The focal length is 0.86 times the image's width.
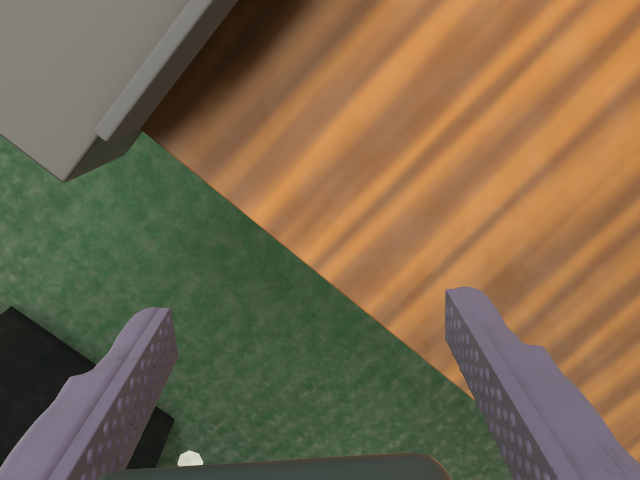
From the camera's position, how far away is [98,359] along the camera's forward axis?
135.6cm

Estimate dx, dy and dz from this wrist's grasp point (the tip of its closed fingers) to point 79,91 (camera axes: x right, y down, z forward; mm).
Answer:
(-132, -108, 144)

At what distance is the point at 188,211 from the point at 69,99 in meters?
0.95

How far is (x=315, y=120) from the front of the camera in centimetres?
40.5

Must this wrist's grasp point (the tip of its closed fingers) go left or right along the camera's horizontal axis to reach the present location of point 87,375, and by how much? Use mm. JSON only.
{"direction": "left", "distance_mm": 50}

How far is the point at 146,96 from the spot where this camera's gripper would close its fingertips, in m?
0.20

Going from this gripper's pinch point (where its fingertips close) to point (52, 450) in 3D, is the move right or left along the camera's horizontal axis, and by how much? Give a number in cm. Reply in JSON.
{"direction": "left", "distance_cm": 4.6}

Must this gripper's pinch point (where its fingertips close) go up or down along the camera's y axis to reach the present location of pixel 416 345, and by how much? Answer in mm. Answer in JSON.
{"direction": "down", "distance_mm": 63}

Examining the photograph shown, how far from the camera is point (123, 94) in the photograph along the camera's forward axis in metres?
0.30

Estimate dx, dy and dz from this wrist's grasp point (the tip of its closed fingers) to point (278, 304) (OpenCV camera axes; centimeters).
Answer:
(-9.6, 12.8, 115.0)

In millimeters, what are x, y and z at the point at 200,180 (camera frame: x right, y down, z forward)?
(-265, -132, 1226)

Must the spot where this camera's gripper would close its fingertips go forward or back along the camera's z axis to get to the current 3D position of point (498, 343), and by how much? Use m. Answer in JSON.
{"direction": "back", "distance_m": 0.038}

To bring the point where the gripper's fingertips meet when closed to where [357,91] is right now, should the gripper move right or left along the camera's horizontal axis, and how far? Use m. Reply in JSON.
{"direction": "right", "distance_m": 0.030}

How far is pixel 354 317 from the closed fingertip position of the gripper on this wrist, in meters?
1.18

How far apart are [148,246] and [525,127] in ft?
3.36

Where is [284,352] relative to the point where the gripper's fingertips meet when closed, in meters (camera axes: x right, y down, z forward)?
(-0.084, 0.250, 1.188)

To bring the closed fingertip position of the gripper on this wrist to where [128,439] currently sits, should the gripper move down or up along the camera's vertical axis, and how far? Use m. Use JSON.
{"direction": "down", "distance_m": 0.019}

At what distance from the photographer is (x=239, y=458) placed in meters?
1.45

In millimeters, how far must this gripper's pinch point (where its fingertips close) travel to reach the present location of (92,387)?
65

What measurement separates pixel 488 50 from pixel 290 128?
0.15 metres
